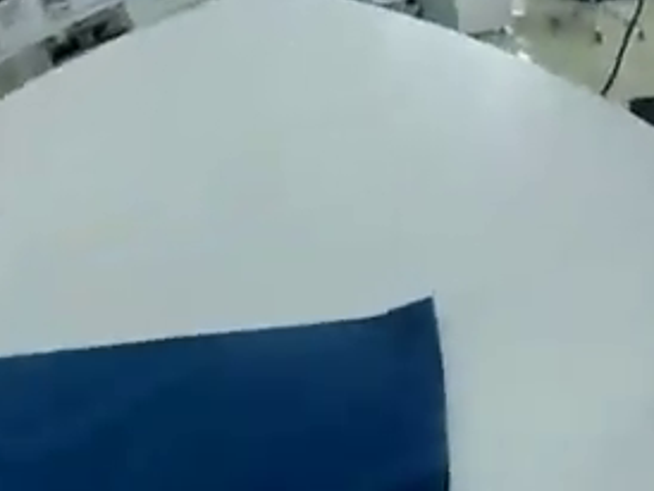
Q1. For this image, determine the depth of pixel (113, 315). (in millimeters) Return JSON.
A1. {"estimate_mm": 226}

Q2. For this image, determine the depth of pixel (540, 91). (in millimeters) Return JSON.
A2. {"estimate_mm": 311}

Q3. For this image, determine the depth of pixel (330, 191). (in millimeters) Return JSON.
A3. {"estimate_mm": 265}

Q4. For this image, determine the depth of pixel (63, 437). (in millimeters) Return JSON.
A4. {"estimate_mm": 172}

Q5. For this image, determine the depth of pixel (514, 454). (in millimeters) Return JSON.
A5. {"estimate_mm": 136}

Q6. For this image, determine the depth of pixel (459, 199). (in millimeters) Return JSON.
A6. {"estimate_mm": 237}

